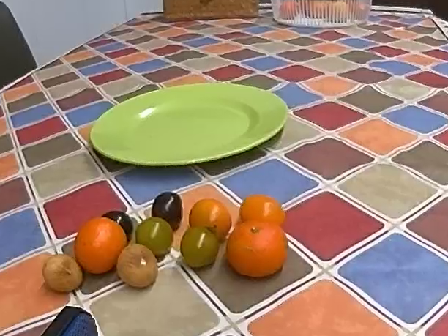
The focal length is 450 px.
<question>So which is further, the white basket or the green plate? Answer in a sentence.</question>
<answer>Between the white basket and the green plate, the one lying at greater depth is the white basket.</answer>
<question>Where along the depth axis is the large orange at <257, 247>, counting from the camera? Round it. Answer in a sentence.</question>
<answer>Measured from the camera, the large orange at <257, 247> is 11 inches away.</answer>
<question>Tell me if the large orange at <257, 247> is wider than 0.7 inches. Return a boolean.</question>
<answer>True</answer>
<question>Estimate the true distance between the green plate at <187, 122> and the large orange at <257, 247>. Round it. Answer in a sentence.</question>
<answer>The distance separating the green plate at <187, 122> and the large orange at <257, 247> is roughly 11 inches.</answer>
